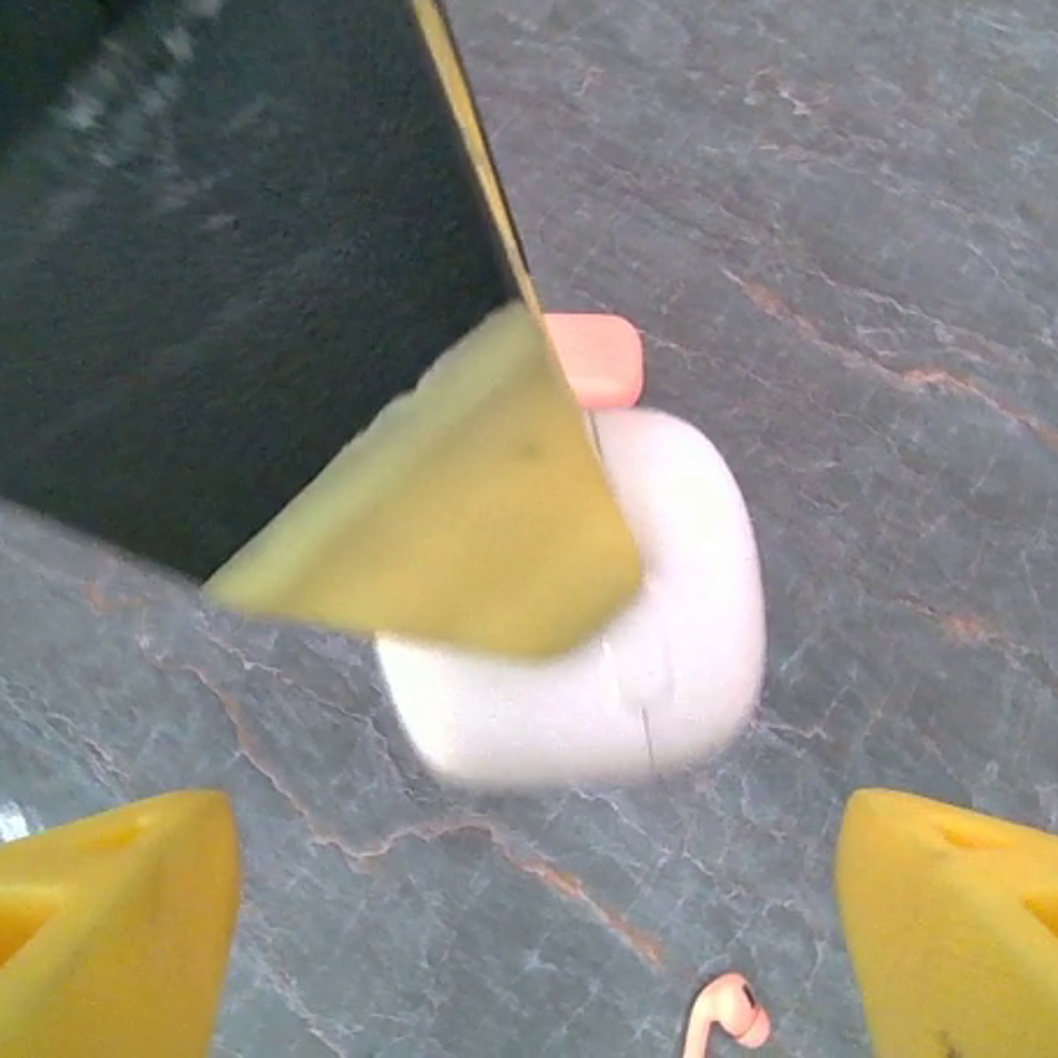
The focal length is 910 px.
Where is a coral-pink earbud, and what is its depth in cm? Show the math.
Location: (726, 1017)
Endpoints: (689, 1019), (762, 1007)
Size in the image = √((762 − 689)² + (1019 − 1007)²) = 74 px
Actual size ≈ 2.3 cm
Distance from the camera = focal length × actual size ÷ size in the image = 910 × 2.3 ÷ 74 = 28.3 cm
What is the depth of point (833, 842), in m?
0.312
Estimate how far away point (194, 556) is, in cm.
7.5
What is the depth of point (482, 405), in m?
0.071
